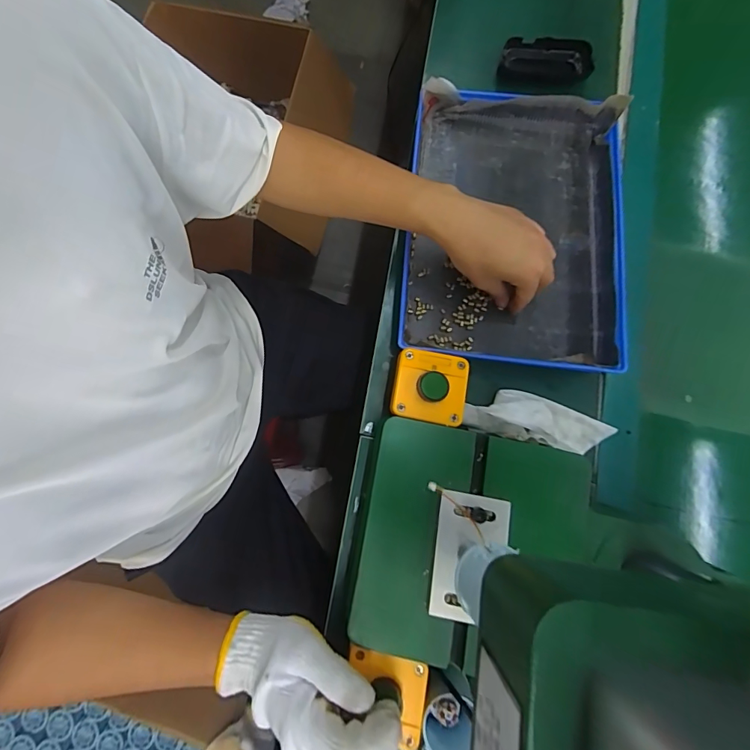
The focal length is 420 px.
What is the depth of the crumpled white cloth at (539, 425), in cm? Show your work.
Edges: (466, 403), (610, 436)
Physical size ≈ 15.2 cm
Apparent size = √((610 - 466)² + (436 - 403)²) = 148 px
Depth = focal length · physical size / apparent size = 420 · 15.2 / 148 = 43.1 cm
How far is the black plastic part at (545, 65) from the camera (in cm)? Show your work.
Edges: (498, 63), (594, 63)
Physical size ≈ 12.2 cm
Apparent size = 594 - 498 = 96 px
Depth = focal length · physical size / apparent size = 420 · 12.2 / 96 = 53.4 cm
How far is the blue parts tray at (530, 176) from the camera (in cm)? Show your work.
Edges: (513, 94), (513, 362)
Physical size ≈ 30.9 cm
Apparent size = 362 - 94 = 268 px
Depth = focal length · physical size / apparent size = 420 · 30.9 / 268 = 48.4 cm
